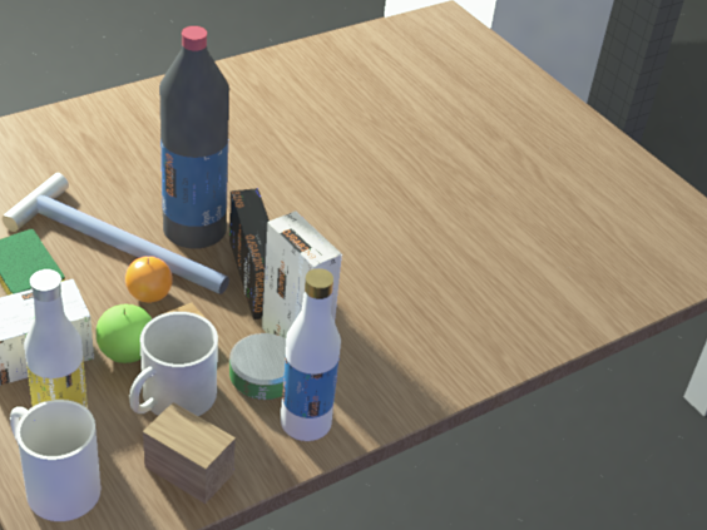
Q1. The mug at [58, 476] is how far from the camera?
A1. Around 1.22 metres.

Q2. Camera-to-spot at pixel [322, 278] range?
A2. Maybe 1.25 metres.

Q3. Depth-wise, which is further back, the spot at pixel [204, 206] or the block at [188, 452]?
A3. The spot at pixel [204, 206], I'd say.

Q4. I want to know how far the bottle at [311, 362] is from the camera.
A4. 1.29 metres or so.

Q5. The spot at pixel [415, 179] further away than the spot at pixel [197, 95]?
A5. yes

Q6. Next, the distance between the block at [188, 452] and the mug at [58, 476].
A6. My estimate is 0.14 metres.

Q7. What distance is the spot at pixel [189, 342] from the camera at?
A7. The depth is 1.42 metres.

